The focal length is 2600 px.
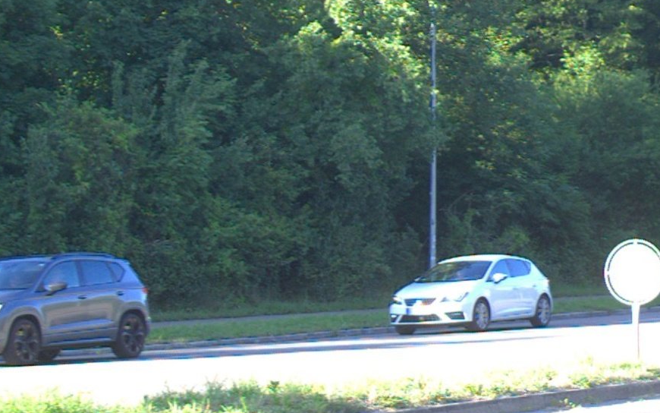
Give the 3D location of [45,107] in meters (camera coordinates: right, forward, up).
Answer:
(-5.91, 54.63, 2.05)

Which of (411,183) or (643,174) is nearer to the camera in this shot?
(411,183)

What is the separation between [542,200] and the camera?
67180mm

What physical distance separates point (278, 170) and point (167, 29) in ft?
14.1

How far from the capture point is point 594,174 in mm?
72522

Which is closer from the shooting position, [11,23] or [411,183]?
[11,23]

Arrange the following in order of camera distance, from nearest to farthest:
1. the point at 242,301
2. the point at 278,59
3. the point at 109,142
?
the point at 109,142 < the point at 242,301 < the point at 278,59

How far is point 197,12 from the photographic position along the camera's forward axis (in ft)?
196

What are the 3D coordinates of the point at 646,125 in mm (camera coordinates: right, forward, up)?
(8903, 72950, 2259)

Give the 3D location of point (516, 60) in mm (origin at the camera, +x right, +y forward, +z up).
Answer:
(5501, 76656, 4292)

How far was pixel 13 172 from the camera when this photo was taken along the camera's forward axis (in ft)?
171

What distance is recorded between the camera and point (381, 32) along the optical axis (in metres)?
59.4

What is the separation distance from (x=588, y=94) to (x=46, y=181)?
25.5 m

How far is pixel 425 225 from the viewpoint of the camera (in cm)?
6912

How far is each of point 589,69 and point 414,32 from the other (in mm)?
17578

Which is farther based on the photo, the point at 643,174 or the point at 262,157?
the point at 643,174

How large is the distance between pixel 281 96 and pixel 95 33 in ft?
15.5

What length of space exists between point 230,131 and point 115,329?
16.5 metres

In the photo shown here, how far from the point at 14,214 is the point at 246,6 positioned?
35.9 feet

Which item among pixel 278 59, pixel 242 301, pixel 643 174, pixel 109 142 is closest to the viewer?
pixel 109 142

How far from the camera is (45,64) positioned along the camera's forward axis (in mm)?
55535

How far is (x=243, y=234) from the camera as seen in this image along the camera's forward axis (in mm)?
55938

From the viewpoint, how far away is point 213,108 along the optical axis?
5493 cm
